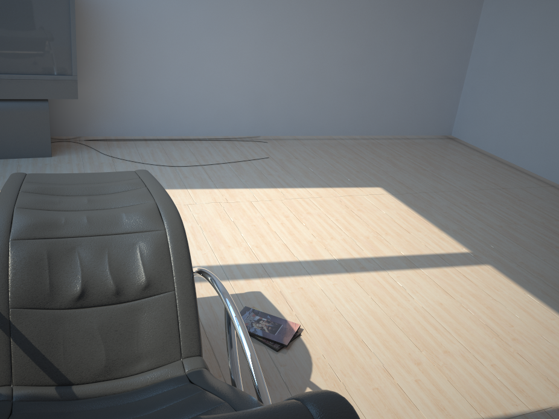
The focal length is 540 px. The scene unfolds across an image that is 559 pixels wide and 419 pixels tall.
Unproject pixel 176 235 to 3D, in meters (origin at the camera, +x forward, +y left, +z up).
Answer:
(2.08, 0.40, -0.10)

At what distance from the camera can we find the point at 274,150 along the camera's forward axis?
545cm

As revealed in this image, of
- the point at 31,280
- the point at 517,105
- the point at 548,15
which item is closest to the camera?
the point at 31,280

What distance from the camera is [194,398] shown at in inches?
56.9

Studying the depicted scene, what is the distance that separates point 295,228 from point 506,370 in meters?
1.68

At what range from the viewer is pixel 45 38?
423cm

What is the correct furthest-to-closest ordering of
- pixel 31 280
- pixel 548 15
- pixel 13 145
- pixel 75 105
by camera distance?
pixel 548 15
pixel 75 105
pixel 13 145
pixel 31 280

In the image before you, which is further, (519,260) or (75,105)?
(75,105)

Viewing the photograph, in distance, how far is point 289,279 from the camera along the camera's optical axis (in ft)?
10.4

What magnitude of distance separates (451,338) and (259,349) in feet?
3.36

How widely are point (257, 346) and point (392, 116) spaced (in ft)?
14.2

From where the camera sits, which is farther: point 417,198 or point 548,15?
point 548,15

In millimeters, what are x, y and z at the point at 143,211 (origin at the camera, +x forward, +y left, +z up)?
(2153, 547, -6)

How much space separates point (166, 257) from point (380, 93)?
4.60m

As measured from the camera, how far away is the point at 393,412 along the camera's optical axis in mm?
2270

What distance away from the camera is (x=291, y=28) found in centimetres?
538

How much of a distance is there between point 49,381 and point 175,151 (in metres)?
3.53

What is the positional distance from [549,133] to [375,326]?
11.9 ft

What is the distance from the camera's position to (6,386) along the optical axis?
166cm

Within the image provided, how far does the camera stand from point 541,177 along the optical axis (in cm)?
550

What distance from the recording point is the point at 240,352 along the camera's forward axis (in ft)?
8.22

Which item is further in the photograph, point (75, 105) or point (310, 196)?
point (75, 105)

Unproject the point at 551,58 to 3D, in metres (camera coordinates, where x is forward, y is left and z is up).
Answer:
(5.31, -2.69, 1.49)
